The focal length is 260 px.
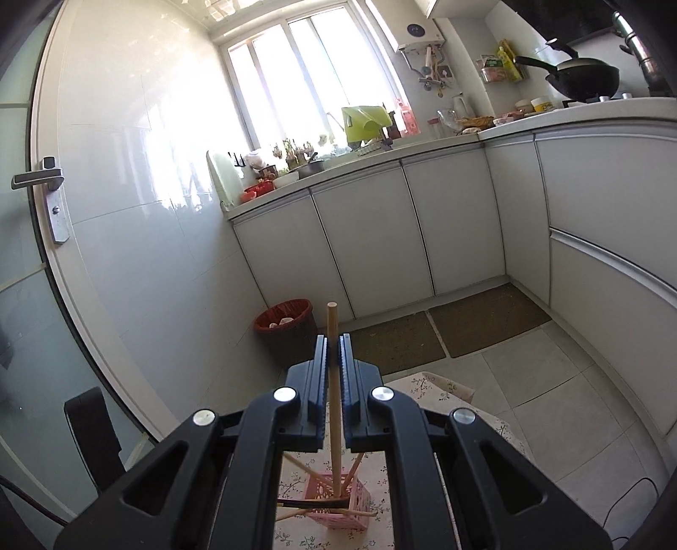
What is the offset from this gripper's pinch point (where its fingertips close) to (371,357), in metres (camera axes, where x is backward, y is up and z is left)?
(-0.947, -0.294, -0.159)

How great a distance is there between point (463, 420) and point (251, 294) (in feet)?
3.849

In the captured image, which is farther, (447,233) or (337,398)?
(447,233)

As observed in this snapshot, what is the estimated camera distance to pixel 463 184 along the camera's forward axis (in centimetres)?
97.7

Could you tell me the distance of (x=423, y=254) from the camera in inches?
43.80

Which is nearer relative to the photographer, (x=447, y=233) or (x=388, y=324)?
(x=447, y=233)

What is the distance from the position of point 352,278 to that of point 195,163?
87.6 cm

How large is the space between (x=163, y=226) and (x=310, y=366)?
82.9 cm

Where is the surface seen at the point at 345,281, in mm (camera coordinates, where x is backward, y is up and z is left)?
(-1191, -7, -53)

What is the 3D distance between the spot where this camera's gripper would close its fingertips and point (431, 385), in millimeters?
461

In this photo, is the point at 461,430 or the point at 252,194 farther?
the point at 252,194

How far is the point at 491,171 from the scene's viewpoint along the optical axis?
930 millimetres

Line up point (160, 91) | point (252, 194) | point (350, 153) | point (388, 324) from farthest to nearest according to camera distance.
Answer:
1. point (350, 153)
2. point (388, 324)
3. point (252, 194)
4. point (160, 91)

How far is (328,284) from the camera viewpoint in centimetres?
120.3

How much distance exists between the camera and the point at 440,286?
3.838ft

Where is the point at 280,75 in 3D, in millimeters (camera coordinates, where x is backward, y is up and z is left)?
(-1399, 1456, 377)

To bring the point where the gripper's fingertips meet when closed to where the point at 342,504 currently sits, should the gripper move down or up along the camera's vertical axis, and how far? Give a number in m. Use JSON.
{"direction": "down", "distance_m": 0.277}

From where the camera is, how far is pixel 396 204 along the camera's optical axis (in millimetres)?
1042

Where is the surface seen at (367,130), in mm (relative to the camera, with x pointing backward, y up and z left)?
(-1191, 776, -175)

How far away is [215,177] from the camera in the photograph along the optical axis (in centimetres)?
105.4

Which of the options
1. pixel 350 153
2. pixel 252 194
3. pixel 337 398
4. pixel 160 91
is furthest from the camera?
pixel 350 153

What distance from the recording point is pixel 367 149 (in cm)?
139.2

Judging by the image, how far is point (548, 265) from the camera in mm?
708

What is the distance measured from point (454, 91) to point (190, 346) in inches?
75.75

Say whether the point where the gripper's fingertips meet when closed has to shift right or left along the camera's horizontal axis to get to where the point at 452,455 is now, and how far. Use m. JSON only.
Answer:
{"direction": "right", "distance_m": 0.034}

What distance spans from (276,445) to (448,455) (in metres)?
0.052

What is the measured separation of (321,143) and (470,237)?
3.530ft
